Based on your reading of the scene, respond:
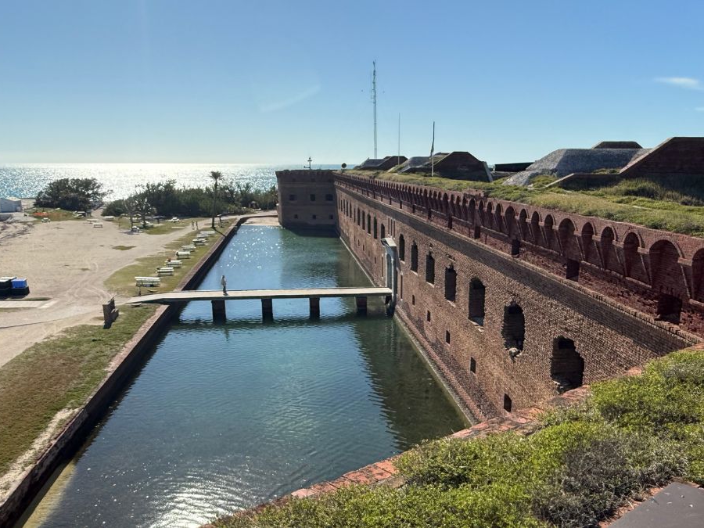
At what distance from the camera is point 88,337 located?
78.4ft

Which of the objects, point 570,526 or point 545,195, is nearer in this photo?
point 570,526

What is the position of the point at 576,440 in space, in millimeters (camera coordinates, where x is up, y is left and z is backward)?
(-1692, -2148, -4788)

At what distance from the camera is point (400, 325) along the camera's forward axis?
2776cm

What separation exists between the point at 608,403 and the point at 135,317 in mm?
25889

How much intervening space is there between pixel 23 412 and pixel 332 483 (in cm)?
1560

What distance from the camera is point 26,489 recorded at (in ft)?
44.2

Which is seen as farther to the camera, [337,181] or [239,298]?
[337,181]

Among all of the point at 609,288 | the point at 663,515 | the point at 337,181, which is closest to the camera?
the point at 663,515

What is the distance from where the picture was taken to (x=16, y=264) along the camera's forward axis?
135 feet

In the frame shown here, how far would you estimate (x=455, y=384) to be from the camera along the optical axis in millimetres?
19159

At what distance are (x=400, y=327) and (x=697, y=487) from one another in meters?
23.7

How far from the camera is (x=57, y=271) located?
38983 millimetres

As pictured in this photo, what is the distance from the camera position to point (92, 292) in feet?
106

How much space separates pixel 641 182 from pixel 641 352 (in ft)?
34.9

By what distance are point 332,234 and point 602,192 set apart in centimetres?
4880

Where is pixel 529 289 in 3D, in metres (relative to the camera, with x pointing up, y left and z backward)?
(-0.68, -4.82, -13.67)

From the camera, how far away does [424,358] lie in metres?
22.9

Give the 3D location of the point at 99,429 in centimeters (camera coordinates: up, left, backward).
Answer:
(-549, 831, -1760)

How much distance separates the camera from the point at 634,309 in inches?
374

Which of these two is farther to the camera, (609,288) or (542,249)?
(542,249)

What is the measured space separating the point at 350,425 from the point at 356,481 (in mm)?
12809

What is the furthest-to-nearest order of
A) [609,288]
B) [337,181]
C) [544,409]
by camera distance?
[337,181] → [609,288] → [544,409]
